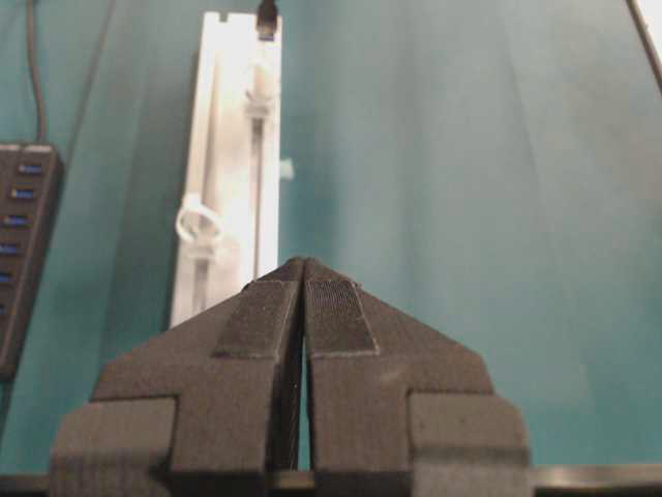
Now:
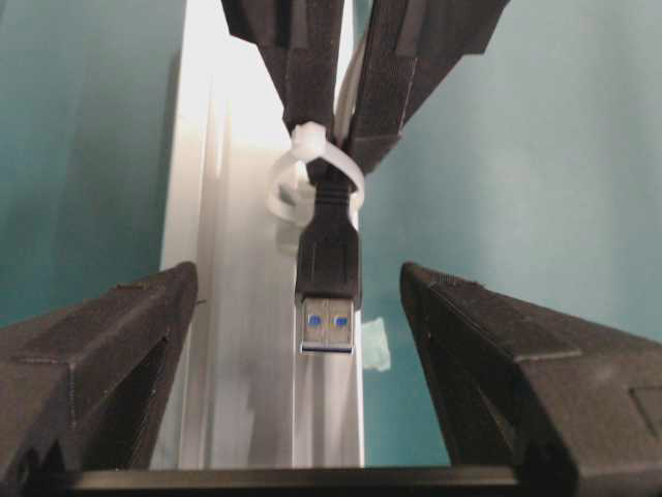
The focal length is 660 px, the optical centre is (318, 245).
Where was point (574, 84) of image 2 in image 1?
[385, 76]
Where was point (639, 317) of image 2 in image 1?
[402, 163]
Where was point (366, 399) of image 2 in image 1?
[279, 186]
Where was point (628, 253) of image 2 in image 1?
[400, 141]
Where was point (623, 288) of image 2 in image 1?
[396, 153]
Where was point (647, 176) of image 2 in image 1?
[413, 113]
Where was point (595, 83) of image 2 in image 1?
[395, 77]
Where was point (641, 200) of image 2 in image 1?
[409, 122]
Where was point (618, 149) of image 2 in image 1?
[401, 102]
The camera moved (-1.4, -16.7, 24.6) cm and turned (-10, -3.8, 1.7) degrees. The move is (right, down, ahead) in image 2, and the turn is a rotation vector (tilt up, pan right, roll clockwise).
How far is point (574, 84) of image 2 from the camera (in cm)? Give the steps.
In image 1: (385, 76)
Lens distortion: small
With the camera's turn undone = (385, 76) rotated by (10, 3.8, -1.7) degrees = (428, -59)
Shift in x = 428 − 574 = -146 px
Pixels from centre = 428 − 318 = 110 px
Depth = (focal length × move right − pixels from centre × move ahead) ÷ shift = (660 × (-1.4) − 110 × 24.6) ÷ (-146) = (-924 − 2706) ÷ (-146) = -3630 ÷ (-146) = 24.9 cm
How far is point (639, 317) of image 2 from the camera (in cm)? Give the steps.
In image 1: (402, 163)
Lens distortion: small
With the camera's turn undone = (402, 163) rotated by (10, 3.8, -1.7) degrees = (447, 37)
Shift in y = 37 − 317 = -280 px
Pixels from centre = 37 − 245 = -208 px
Depth = (focal length × move down − pixels from centre × move ahead) ÷ shift = (660 × (-16.7) − (-208) × 24.6) ÷ (-280) = (-11022 − (-5116.8)) ÷ (-280) = -5905.2 ÷ (-280) = 21.1 cm
